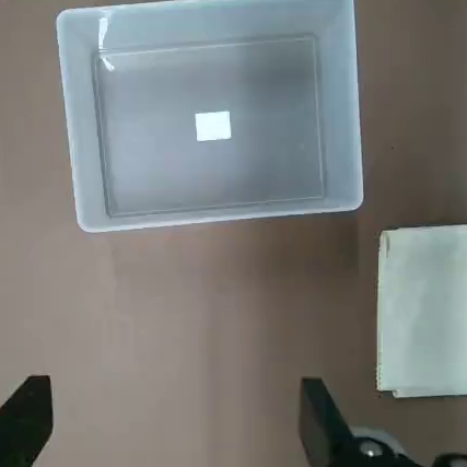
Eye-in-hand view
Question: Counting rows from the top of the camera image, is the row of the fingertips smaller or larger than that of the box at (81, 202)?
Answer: larger

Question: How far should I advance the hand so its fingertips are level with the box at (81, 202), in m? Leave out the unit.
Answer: 0.335

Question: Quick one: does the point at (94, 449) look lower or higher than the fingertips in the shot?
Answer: lower

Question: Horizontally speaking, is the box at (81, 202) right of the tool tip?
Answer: nope

